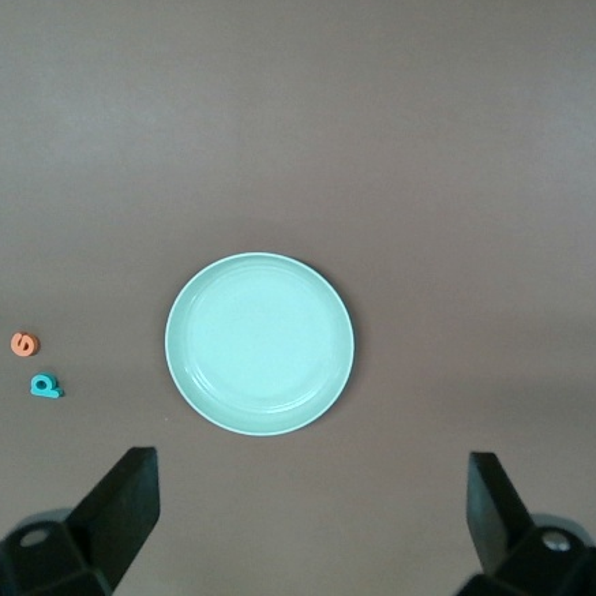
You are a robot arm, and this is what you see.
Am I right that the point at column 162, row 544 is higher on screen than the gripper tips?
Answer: No.
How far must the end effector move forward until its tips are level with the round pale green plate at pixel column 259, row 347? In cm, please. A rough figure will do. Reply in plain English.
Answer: The approach-axis offset between the TCP and the round pale green plate is 41cm.
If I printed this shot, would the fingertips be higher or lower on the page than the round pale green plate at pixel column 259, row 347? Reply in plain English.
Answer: In the shot, the fingertips appear lower than the round pale green plate at pixel column 259, row 347.
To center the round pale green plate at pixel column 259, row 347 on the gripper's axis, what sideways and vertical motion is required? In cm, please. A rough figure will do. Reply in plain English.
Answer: Aligning the claw with the round pale green plate at pixel column 259, row 347 in gripper coordinates takes 9cm to the left and 7cm down.
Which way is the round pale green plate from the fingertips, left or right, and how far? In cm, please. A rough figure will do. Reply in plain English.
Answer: The off-center distance of the round pale green plate from the gripper centerline is 9cm to the left.
